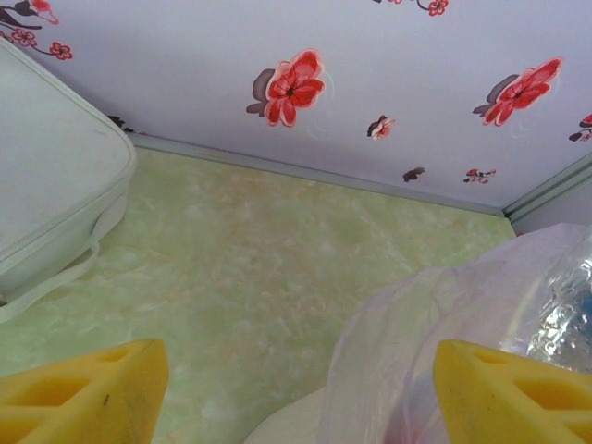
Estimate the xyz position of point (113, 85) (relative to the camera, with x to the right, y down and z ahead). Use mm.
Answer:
(-215, -160, 424)

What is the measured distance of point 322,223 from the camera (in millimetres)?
522

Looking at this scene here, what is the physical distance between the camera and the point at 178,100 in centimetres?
45.3

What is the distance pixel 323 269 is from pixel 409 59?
287 mm

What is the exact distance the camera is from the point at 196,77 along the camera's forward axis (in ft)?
1.410

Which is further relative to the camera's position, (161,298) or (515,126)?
(515,126)

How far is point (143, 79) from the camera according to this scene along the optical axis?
16.63 inches

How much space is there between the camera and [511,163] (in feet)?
2.165

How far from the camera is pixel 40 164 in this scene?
296mm

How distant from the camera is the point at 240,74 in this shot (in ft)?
1.429

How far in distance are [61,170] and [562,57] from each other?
602 mm

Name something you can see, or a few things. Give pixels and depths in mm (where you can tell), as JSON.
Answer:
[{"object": "bag", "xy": [443, 314]}, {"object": "white rounded case", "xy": [46, 185], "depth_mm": 289}]

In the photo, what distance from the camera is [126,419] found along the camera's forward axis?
0.069 metres

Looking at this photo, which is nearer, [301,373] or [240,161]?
[301,373]

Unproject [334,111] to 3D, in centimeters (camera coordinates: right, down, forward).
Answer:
(5.3, -15.3, 50.3)

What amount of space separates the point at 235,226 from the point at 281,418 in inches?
8.75

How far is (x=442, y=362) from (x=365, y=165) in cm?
54.1

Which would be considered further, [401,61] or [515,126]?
[515,126]
